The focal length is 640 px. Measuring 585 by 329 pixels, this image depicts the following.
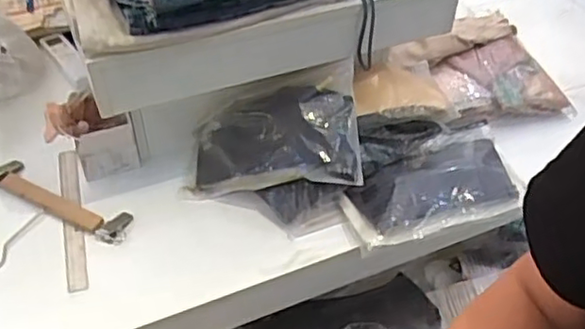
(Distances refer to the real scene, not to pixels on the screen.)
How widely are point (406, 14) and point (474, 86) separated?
0.844 feet

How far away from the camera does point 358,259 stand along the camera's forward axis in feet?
3.34

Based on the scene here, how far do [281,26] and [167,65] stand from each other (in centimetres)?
17.4

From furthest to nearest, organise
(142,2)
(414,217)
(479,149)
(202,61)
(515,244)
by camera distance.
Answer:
(515,244) → (479,149) → (414,217) → (202,61) → (142,2)

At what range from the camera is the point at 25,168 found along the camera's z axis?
3.626 ft

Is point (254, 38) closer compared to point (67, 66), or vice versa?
point (254, 38)

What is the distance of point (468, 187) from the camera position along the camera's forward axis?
104.9cm

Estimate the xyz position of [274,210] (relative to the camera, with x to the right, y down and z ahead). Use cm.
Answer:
(-3.0, 7.5, 103.1)

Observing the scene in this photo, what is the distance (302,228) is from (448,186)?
25.3cm

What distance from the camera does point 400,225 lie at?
99.5 cm

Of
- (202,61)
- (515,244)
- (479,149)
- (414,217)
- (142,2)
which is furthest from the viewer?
(515,244)

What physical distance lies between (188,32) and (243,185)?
280 mm

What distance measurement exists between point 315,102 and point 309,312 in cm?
39.0

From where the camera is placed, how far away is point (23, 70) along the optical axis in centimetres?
122.7

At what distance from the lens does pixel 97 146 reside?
1047 mm

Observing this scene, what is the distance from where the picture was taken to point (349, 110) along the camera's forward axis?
101.8 cm

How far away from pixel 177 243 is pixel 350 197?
0.937 ft

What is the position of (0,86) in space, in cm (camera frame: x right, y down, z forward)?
(-54.5, -14.6, 121.3)

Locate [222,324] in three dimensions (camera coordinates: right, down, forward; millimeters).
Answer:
(-109, 249, 986)

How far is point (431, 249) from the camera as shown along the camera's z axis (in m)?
1.09

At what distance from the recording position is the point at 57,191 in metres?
1.09

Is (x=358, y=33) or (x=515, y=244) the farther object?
(x=515, y=244)

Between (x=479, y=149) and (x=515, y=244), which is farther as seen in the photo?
(x=515, y=244)
